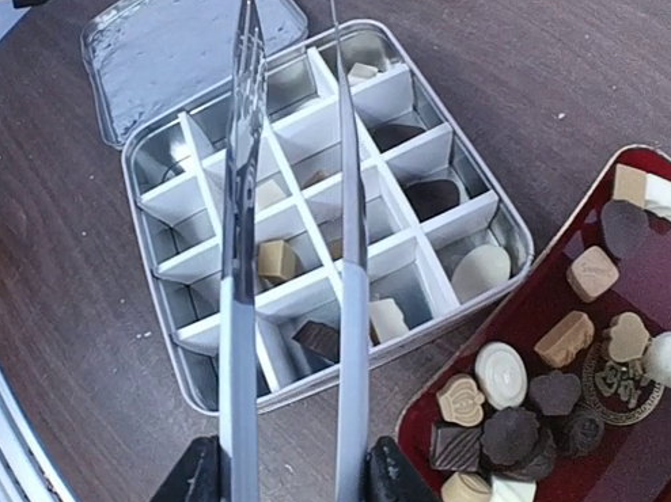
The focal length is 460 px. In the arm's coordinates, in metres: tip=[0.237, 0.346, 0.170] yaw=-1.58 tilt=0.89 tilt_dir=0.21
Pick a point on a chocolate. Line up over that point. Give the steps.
Chocolate: at (501, 373)
Going straight down, the gripper lands at: (294, 457)
Offset right in the image ≈ 0.073 m
Offset up in the image ≈ 0.024 m
Image right, in the arm's axes = (cos(yaw), sin(yaw)) = (cos(-1.58), sin(-1.58)) = (-0.009, -1.000)
Image up, in the arm's axes = (-sin(yaw), cos(yaw)) = (1.000, -0.009)
Move = offset right · image right + offset up · image up = 0.073 · (-0.009, -1.000) + 0.024 · (1.000, -0.009) = (0.023, -0.073) m
Goal = tip + move = (0.237, 0.346) + (0.023, -0.073) = (0.260, 0.273) m
Length of the move = √(0.023² + (-0.073)²) = 0.077 m
Lined up already (within 0.02 m)? 0.077 ≥ 0.02, so no
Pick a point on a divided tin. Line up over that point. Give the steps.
Divided tin: at (389, 99)
Going straight down, the gripper lands at: (294, 457)
Offset right in the image ≈ 0.031 m
Offset up in the image ≈ 0.183 m
Image right, in the arm's axes = (cos(yaw), sin(yaw)) = (cos(-1.58), sin(-1.58)) = (-0.009, -1.000)
Image up, in the arm's axes = (-sin(yaw), cos(yaw)) = (1.000, -0.009)
Move = offset right · image right + offset up · image up = 0.031 · (-0.009, -1.000) + 0.183 · (1.000, -0.009) = (0.183, -0.033) m
Goal = tip + move = (0.237, 0.346) + (0.183, -0.033) = (0.420, 0.313) m
Length of the move = √(0.183² + (-0.033)²) = 0.186 m
Lined up already (within 0.02 m)? 0.186 ≥ 0.02, so no
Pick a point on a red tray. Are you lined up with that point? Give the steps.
Red tray: at (660, 296)
Going straight down, the gripper lands at: (294, 457)
Offset right in the image ≈ 0.183 m
Offset up in the image ≈ 0.050 m
Image right, in the arm's axes = (cos(yaw), sin(yaw)) = (cos(-1.58), sin(-1.58)) = (-0.009, -1.000)
Image up, in the arm's axes = (-sin(yaw), cos(yaw)) = (1.000, -0.009)
Move = offset right · image right + offset up · image up = 0.183 · (-0.009, -1.000) + 0.050 · (1.000, -0.009) = (0.048, -0.183) m
Goal = tip + move = (0.237, 0.346) + (0.048, -0.183) = (0.285, 0.163) m
Length of the move = √(0.048² + (-0.183)²) = 0.189 m
Lined up (within 0.02 m)? 0.189 ≥ 0.02, so no
